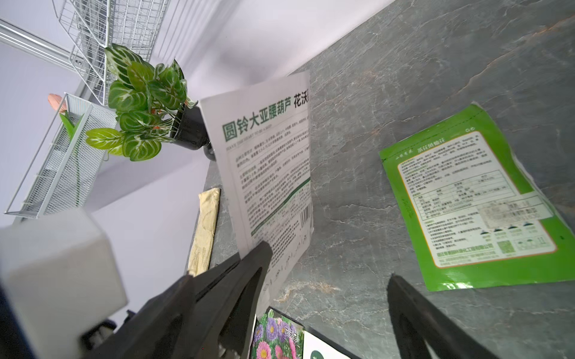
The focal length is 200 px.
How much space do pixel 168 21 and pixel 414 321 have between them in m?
0.612

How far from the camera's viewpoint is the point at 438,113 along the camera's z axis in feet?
0.741

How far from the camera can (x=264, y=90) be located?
100 millimetres

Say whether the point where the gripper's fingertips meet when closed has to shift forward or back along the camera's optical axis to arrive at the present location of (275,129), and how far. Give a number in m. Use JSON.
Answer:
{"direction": "forward", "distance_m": 0.018}

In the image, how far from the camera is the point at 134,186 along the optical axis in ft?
2.111

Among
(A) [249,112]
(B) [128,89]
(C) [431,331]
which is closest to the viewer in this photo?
(C) [431,331]

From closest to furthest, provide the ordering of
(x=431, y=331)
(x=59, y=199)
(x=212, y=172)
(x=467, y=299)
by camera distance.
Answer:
(x=431, y=331), (x=467, y=299), (x=59, y=199), (x=212, y=172)

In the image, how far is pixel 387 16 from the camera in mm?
316

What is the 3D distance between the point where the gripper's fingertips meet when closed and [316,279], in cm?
21.2

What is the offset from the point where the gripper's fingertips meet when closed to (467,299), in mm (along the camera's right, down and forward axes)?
(151, 48, 75)

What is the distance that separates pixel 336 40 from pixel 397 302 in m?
0.430

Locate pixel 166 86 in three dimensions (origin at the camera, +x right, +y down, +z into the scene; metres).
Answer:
(-0.207, -0.140, 0.339)

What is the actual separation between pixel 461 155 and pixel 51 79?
893mm

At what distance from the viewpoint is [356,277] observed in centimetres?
24.4

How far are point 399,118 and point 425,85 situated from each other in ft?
0.144

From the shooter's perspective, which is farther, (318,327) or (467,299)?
(318,327)

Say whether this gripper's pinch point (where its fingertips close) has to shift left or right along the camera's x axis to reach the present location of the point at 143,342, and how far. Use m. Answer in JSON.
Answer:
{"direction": "left", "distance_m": 0.049}

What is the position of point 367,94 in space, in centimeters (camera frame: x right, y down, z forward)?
(11.8, -11.2, 30.4)

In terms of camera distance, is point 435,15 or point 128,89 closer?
point 435,15

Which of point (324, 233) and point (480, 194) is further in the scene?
point (324, 233)

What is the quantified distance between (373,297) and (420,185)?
0.127 m

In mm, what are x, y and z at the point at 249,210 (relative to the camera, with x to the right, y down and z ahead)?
(-21, 18, 110)

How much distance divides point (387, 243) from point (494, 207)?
0.097 m

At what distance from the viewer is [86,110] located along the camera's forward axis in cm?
47.1

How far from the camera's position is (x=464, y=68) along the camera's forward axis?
21.8 cm

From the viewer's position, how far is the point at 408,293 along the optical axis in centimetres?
7.6

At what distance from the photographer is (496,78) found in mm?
196
